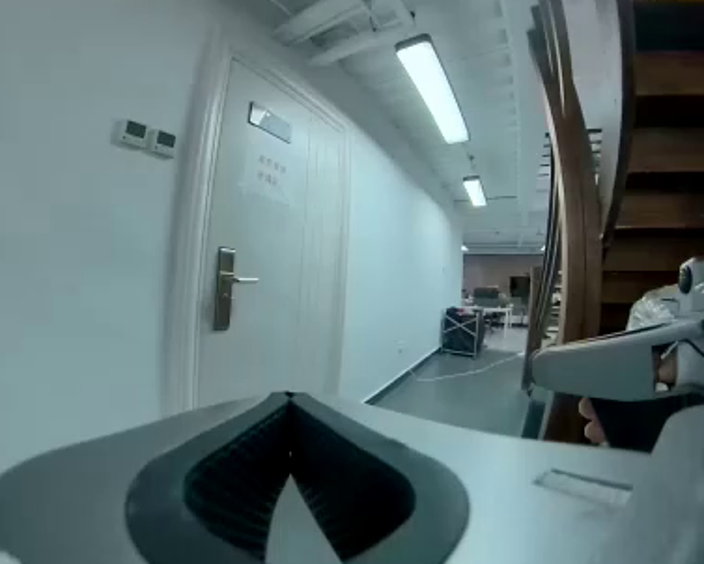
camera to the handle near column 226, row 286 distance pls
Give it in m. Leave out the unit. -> 1.02
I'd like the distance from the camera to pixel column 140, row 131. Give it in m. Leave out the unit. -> 0.65
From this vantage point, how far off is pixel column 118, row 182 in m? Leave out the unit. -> 0.62
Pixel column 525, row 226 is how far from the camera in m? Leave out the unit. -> 4.47
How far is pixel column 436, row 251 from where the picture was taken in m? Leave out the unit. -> 3.78
